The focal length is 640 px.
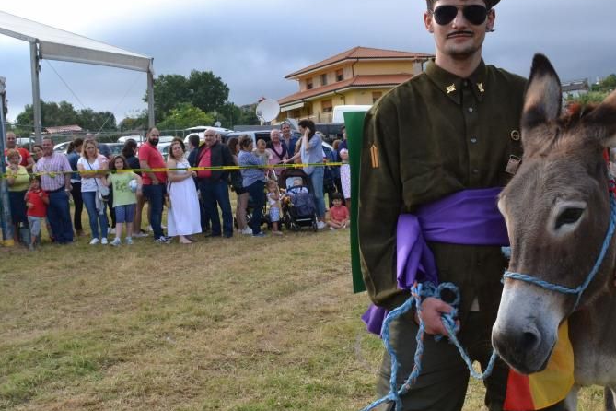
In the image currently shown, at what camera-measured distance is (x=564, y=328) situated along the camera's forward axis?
7.53 ft

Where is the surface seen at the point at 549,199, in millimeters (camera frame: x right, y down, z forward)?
(742, -18, 1974)

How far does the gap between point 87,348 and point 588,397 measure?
415cm

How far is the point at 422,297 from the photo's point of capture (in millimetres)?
2131

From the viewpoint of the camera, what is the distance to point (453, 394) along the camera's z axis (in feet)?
7.43

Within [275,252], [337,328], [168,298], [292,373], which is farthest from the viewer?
[275,252]

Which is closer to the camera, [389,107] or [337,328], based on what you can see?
[389,107]

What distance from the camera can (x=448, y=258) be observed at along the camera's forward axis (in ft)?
7.18

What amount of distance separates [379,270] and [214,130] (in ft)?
33.9

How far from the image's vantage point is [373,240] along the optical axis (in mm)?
2266

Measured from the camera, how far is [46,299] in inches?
301

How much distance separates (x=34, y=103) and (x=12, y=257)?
4.96 m

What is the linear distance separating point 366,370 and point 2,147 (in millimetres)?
9263

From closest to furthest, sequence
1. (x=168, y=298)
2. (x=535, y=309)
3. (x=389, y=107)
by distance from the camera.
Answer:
(x=535, y=309), (x=389, y=107), (x=168, y=298)

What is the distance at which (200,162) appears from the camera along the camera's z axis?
474 inches

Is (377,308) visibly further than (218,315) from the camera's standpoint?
No

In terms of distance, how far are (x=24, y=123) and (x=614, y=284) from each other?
7543 centimetres

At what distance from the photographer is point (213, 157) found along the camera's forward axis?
39.1ft

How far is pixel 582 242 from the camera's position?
2013 mm

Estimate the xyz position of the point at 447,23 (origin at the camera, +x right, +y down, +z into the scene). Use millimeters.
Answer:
(489, -636, 2252)

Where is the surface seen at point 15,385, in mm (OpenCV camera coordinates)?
(-2278, 1401, 4889)

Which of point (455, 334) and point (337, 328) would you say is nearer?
point (455, 334)

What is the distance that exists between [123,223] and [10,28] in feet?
22.5
